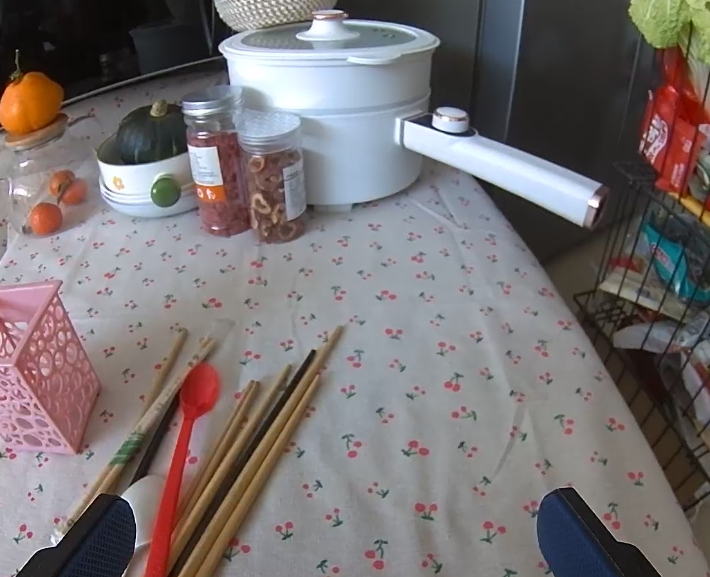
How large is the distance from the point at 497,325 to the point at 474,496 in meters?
0.161

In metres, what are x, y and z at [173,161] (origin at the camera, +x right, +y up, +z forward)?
(-0.186, 0.136, 0.461)

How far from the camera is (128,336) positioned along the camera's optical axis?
14.51 inches

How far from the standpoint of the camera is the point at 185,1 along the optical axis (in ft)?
1.891

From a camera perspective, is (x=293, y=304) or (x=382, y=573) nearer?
(x=382, y=573)

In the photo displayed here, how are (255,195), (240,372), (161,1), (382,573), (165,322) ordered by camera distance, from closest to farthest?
(382,573)
(240,372)
(165,322)
(255,195)
(161,1)

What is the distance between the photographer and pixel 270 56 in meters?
0.403

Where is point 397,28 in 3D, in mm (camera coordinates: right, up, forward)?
(53, 320, 520)

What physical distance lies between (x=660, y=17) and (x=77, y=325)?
0.570m

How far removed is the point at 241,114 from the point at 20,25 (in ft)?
1.232

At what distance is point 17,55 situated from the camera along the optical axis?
45.6 cm

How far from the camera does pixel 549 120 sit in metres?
0.692

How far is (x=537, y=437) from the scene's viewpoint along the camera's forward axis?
29.8cm

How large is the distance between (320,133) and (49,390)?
327mm

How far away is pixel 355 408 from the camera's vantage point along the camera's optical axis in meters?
0.320

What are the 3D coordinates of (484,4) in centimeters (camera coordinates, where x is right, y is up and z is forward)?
(18.0, 40.4, 56.7)

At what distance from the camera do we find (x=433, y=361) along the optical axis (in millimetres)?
356

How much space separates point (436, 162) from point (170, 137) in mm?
336

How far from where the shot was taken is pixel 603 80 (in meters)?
0.736

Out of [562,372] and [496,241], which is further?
[496,241]

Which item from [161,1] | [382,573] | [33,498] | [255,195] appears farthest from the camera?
[161,1]

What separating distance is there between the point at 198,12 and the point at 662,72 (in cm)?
60.9

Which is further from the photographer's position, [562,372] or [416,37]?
[416,37]
